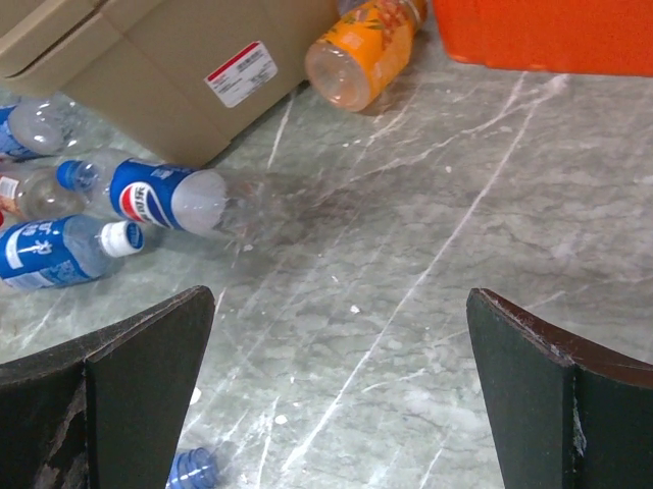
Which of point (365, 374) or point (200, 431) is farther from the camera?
point (200, 431)

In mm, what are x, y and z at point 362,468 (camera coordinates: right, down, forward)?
(24, 147, 290)

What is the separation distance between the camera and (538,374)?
90 millimetres

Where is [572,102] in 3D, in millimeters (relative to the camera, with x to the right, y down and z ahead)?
(188, -109, 324)

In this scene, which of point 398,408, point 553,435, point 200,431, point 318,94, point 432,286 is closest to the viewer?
point 553,435

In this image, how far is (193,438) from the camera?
0.341 metres

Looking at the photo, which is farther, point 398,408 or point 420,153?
point 420,153

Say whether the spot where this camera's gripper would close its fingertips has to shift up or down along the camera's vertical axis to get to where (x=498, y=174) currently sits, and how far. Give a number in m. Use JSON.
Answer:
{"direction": "up", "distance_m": 0.071}

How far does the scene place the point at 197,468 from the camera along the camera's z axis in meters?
0.312

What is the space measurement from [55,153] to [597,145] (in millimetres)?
543

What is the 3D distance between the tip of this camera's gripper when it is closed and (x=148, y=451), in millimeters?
70

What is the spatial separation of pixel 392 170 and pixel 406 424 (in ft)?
0.632

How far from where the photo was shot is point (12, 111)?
48.0cm

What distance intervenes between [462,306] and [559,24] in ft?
0.681

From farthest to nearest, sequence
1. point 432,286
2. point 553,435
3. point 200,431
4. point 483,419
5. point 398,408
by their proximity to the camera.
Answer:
1. point 200,431
2. point 432,286
3. point 398,408
4. point 483,419
5. point 553,435

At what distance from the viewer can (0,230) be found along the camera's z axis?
0.419 m

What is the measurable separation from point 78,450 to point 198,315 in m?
0.061

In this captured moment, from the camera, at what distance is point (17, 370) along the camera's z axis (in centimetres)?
8.3

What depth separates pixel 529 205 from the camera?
309 mm

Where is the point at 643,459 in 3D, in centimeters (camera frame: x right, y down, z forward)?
(4.4, 3.0, 5.8)

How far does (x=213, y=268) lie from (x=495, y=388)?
30.7 centimetres

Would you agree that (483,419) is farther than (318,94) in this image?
No

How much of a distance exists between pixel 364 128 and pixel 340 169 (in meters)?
0.043

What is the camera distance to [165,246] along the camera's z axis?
1.369 ft

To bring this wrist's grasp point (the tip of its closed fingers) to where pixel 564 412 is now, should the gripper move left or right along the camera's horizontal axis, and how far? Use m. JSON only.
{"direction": "right", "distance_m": 0.040}

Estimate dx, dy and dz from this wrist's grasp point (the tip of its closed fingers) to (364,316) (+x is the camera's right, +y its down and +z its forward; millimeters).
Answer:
(24, 35, 176)

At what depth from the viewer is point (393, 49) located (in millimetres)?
347
